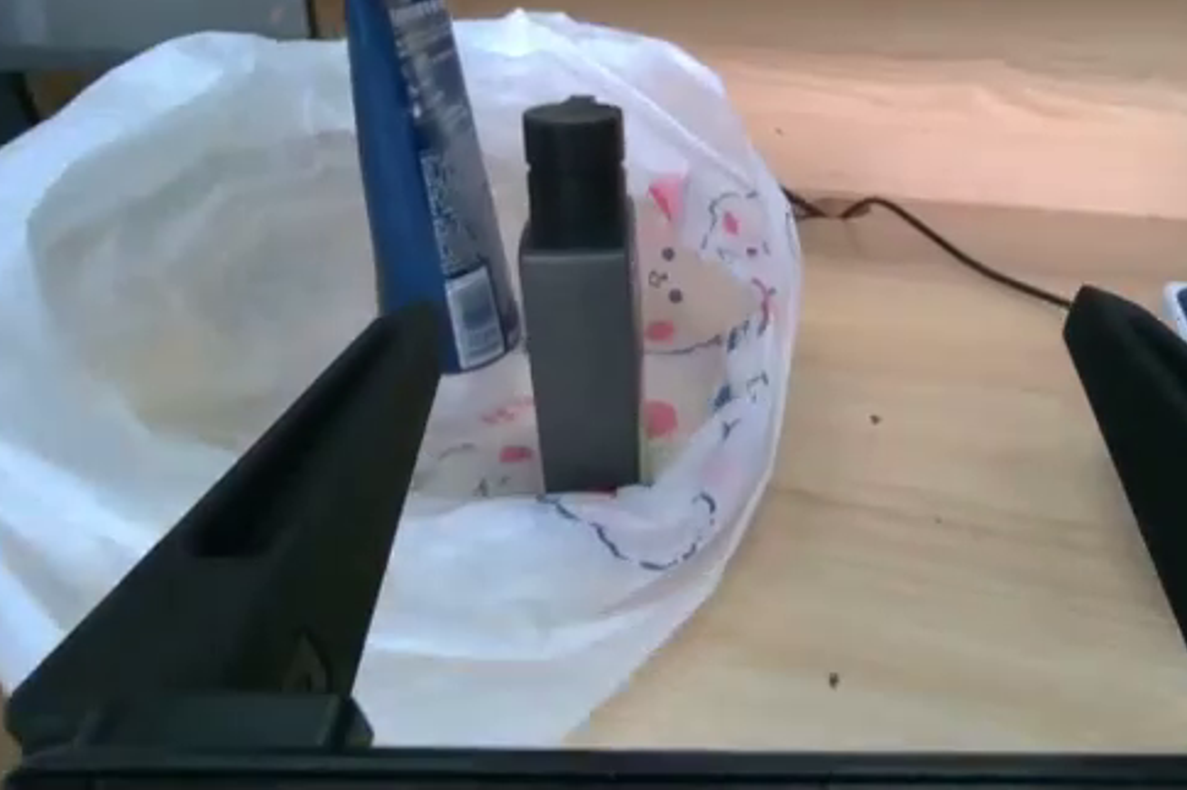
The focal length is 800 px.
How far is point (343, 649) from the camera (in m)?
0.085
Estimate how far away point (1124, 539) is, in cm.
28.2
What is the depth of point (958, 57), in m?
0.550
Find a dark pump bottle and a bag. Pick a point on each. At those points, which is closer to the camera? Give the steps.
Dark pump bottle: pixel (573, 255), depth ≈ 24.6 cm
Bag: pixel (150, 277), depth ≈ 29.5 cm
Comparison: 24.6 < 29.5
Closer to the camera: dark pump bottle
